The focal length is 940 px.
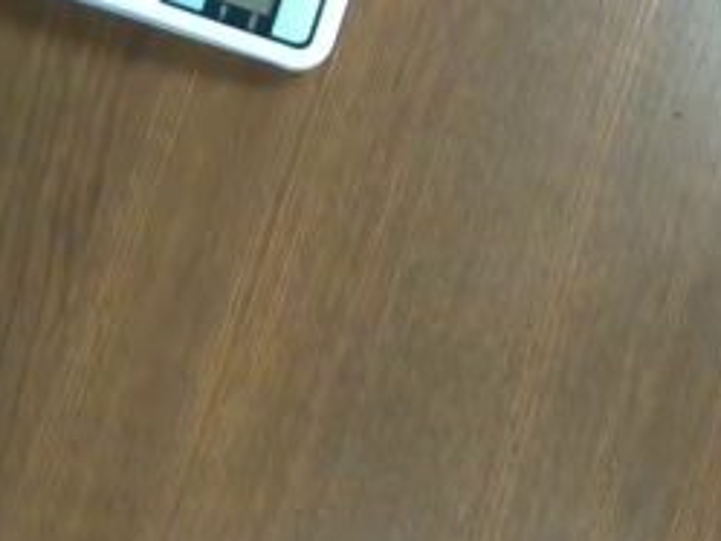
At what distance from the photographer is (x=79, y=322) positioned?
12.97 inches

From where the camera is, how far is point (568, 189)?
1.095ft

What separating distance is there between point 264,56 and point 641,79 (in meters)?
0.134

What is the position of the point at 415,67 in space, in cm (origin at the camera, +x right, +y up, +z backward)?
(1.9, 7.2, -33.2)

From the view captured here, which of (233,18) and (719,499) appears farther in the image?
(719,499)

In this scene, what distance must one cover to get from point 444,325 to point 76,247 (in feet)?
0.434

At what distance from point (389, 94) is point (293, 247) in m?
0.064

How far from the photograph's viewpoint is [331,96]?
1.087ft

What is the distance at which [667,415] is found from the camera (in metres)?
0.335

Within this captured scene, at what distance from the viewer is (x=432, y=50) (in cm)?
33.2

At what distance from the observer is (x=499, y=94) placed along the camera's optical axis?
1.092ft

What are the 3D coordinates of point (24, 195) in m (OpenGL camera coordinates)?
(-0.120, 0.027, -0.329)

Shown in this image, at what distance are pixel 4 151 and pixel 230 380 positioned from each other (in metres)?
0.115

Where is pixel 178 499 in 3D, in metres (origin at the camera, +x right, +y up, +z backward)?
(-0.064, -0.079, -0.331)

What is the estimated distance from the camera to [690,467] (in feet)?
1.100

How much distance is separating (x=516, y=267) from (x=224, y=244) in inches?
4.05

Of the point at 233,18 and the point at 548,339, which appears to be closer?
the point at 233,18

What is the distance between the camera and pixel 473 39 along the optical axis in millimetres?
333

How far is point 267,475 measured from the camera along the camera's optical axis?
33.1cm

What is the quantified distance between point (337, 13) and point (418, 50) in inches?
1.33
